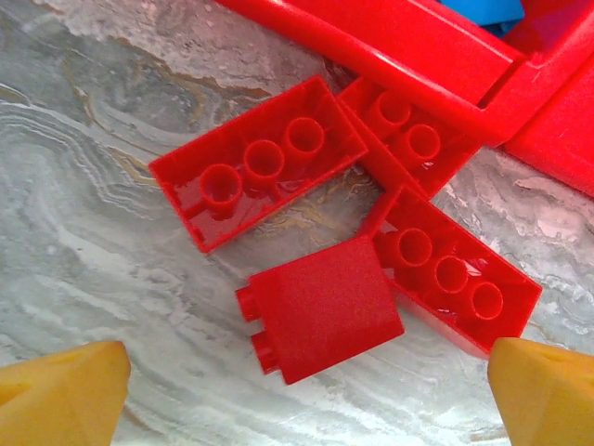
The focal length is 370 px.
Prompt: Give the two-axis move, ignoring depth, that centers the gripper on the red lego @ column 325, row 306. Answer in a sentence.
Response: In its own frame, the gripper should go toward the red lego @ column 325, row 306 by 0.5 cm to the right and 0.6 cm up.

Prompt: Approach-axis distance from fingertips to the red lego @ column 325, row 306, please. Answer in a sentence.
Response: Counting only the direction the gripper points, the red lego @ column 325, row 306 is ahead of the jaw tips by 1.5 cm.

